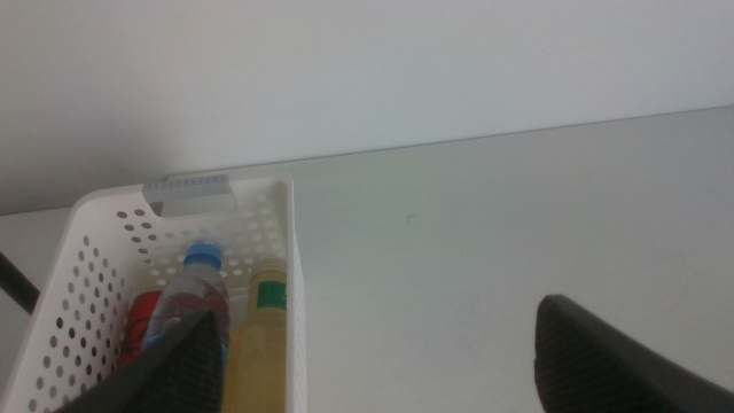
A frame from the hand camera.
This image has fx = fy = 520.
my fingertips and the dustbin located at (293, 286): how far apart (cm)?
I estimate 26.0 centimetres.
